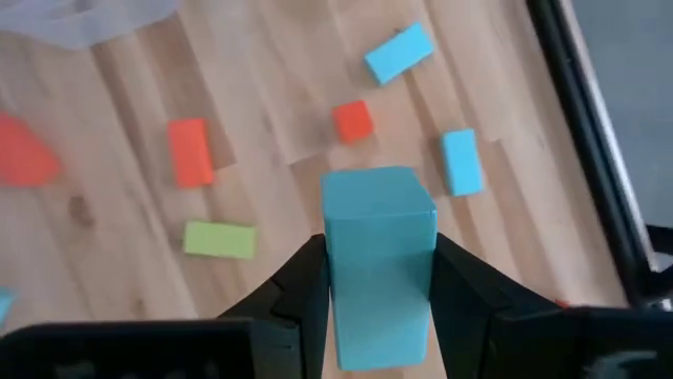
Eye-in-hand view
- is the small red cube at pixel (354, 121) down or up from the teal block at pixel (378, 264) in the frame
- Up.
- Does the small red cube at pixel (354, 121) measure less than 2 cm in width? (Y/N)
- N.
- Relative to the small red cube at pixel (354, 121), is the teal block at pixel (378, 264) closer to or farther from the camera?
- Closer.
